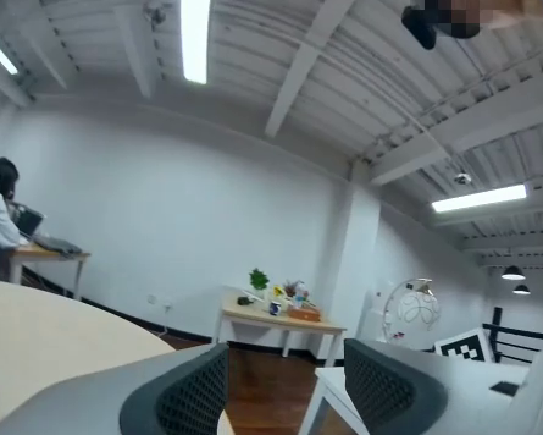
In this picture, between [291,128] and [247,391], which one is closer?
[247,391]

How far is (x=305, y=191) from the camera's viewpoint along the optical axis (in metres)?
2.527

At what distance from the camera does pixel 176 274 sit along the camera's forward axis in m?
1.916

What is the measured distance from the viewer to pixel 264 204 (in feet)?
7.651

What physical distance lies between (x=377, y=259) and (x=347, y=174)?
1496mm

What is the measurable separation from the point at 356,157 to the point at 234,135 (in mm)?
1813

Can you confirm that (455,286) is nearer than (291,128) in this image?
No

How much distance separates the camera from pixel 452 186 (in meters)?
2.322

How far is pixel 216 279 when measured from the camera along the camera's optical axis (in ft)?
6.642

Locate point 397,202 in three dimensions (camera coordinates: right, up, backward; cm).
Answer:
(227.7, 35.2, -296.9)

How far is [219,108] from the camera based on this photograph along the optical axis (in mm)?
2273

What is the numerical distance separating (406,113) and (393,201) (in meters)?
2.047

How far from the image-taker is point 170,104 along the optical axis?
210.9 cm

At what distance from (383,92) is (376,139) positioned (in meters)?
1.134

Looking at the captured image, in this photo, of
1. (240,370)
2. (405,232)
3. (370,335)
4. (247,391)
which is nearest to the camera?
(247,391)

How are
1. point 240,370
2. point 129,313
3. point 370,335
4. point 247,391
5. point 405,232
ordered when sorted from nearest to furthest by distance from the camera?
point 247,391
point 240,370
point 129,313
point 370,335
point 405,232

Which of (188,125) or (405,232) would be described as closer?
(188,125)

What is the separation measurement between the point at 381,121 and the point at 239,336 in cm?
311.8

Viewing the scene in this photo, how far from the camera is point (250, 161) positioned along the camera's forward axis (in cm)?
238.0

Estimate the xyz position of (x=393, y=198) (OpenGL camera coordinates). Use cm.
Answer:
(217.7, 40.9, -295.0)

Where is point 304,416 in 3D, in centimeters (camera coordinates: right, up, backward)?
(22.2, -149.8, -90.1)

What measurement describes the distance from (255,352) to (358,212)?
91.91 inches

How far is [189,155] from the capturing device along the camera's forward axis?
2.186 metres
